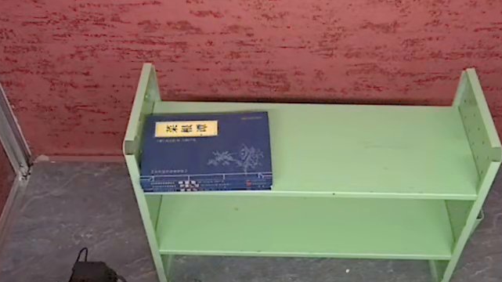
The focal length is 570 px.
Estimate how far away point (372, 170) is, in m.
0.84
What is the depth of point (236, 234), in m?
0.96
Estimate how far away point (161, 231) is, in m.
0.96
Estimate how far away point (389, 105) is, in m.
1.14
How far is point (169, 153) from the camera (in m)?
0.83
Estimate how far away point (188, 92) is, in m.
1.12
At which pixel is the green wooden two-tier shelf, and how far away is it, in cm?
(409, 178), 81.3 cm
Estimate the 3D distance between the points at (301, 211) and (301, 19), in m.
0.34
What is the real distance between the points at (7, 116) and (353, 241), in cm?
75.1
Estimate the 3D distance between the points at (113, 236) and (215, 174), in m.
0.40
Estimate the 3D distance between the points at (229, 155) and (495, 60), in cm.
58.1
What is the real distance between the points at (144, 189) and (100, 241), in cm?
34.3
